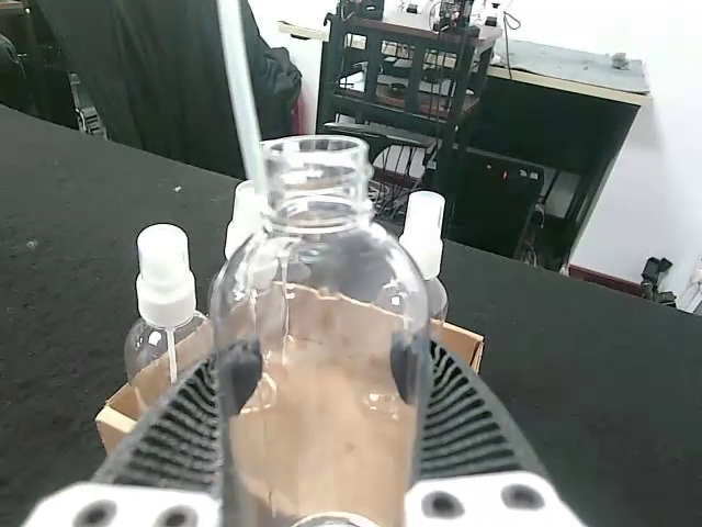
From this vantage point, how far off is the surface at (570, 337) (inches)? 14.9 inches, roughly.
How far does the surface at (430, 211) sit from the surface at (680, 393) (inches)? Roughly 9.5 inches in a straight line.
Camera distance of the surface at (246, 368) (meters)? Depth: 0.098 meters.
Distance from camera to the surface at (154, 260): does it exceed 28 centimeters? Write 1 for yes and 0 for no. 0
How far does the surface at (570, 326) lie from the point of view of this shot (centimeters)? I'd say 38.8 centimeters.
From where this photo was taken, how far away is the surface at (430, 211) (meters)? I'd say 0.246 meters.
